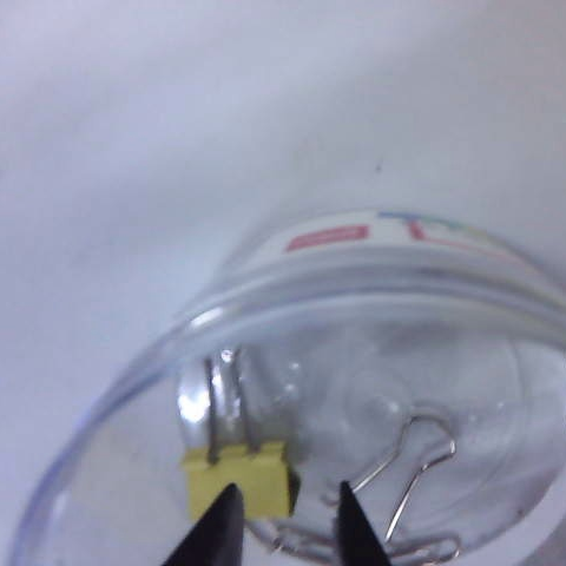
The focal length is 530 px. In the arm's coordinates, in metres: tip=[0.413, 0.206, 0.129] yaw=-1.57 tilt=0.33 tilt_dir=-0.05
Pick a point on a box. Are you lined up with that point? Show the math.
Box: at (372, 284)
Going straight down, the gripper lands at: (305, 404)
Offset right in the image ≈ 0.015 m
Offset up in the image ≈ 0.031 m
Image right, in the arm's axes = (cos(yaw), sin(yaw)) = (cos(-1.57), sin(-1.57)) = (0.001, -1.000)
Image up, in the arm's axes = (-sin(yaw), cos(yaw)) = (1.000, 0.001)
Move = offset right * image right + offset up * image up = 0.015 * (0.001, -1.000) + 0.031 * (1.000, 0.001) = (0.031, -0.015) m
Target = tip + move = (0.413, 0.206) + (0.031, -0.015) = (0.444, 0.191) m
Distance to move = sqrt(0.031^2 + (-0.015)^2) = 0.034 m
Lined up (within 0.02 m)? 0.034 >= 0.02, so no
